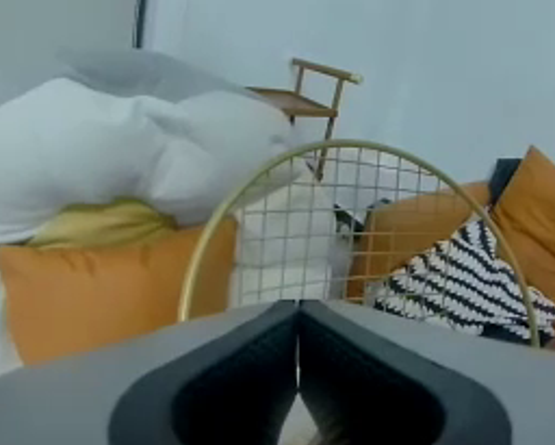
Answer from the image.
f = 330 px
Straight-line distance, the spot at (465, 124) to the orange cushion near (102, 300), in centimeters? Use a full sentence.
The 3D distance between the spot at (465, 124) and the orange cushion near (102, 300) comes to 134.3 cm.
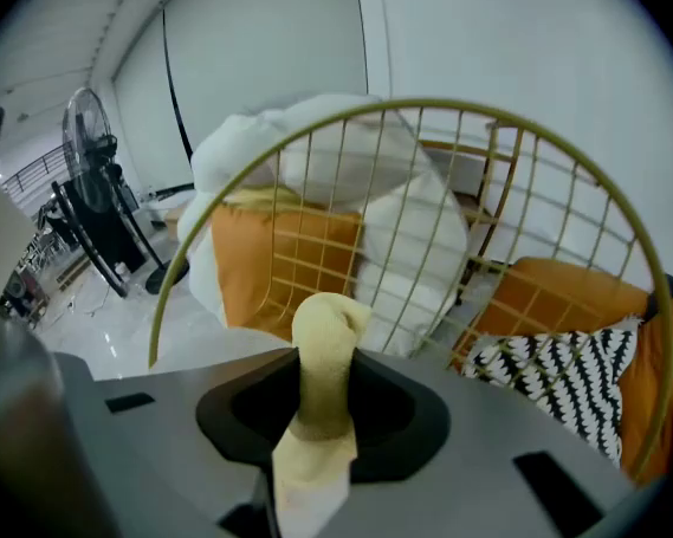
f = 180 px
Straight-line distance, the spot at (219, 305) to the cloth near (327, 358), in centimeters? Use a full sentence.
The 3D distance between the spot at (219, 305) and the cloth near (327, 358) comes to 61.7 cm.
